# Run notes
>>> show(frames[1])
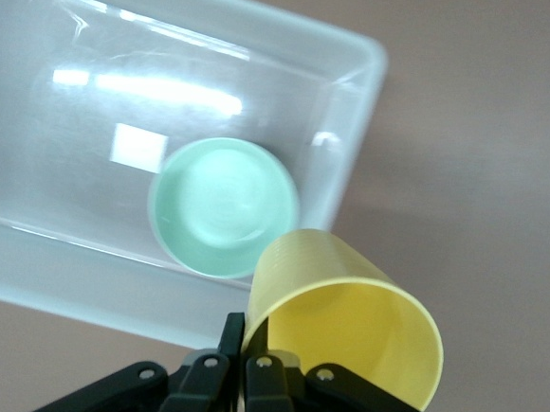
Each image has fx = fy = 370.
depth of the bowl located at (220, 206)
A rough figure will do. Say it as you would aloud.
thirty-four centimetres

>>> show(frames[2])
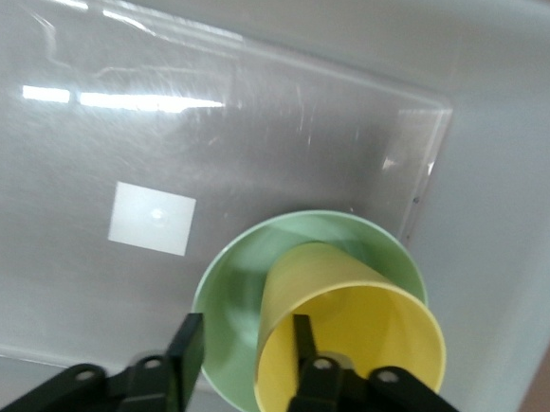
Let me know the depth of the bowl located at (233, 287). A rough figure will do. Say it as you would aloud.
twenty-one centimetres

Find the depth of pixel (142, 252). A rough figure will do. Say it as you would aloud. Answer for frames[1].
thirty-four centimetres

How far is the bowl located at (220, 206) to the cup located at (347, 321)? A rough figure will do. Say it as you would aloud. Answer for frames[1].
seventeen centimetres

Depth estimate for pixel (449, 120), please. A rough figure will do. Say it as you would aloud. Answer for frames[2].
twenty-one centimetres

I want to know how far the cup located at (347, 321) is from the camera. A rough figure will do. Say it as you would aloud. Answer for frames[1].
twenty-one centimetres

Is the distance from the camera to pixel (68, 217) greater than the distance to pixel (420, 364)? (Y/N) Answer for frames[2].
Y

